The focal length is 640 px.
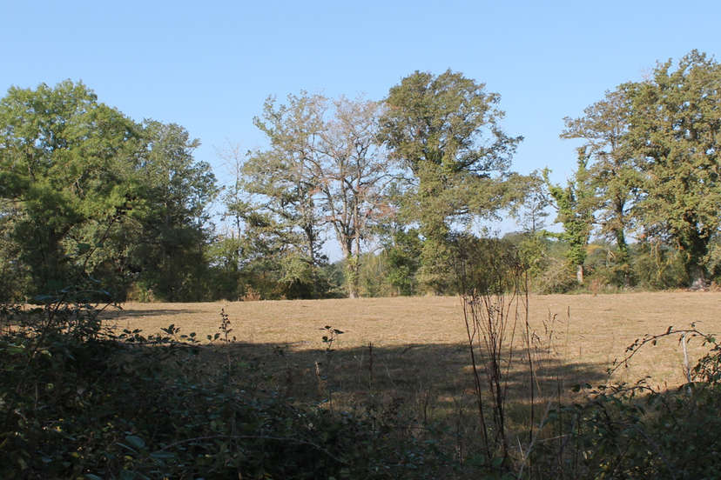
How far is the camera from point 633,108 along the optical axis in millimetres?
40559

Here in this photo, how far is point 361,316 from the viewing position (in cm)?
1777

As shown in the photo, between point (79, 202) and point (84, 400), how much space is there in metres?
37.6

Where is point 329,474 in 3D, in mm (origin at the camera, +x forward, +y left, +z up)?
(2959, 143, -1089)

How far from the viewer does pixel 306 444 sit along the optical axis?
3.08 m

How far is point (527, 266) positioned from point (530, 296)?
2378 centimetres

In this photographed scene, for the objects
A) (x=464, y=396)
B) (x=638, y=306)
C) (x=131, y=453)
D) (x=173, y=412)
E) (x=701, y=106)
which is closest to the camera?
(x=131, y=453)

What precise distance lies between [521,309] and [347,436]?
13.8m

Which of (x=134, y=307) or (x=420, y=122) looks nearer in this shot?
(x=134, y=307)

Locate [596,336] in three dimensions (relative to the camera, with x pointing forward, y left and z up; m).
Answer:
(11.85, -4.42, -1.81)

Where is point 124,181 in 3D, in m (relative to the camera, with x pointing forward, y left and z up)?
(39.54, 14.49, 3.62)

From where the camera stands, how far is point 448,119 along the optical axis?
44.1 metres

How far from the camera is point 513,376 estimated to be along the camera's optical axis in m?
8.14

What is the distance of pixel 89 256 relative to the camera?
3236 millimetres

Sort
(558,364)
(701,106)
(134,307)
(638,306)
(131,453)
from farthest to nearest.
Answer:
(701,106)
(134,307)
(638,306)
(558,364)
(131,453)

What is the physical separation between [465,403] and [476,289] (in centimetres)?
242

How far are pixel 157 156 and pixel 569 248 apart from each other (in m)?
29.0

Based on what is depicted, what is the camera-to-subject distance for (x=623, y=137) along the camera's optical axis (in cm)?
4071

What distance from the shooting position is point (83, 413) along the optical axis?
304 cm

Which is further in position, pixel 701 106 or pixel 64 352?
pixel 701 106

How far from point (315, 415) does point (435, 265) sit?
38.1 metres

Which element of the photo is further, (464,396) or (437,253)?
(437,253)

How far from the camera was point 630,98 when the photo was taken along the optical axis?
4112 centimetres
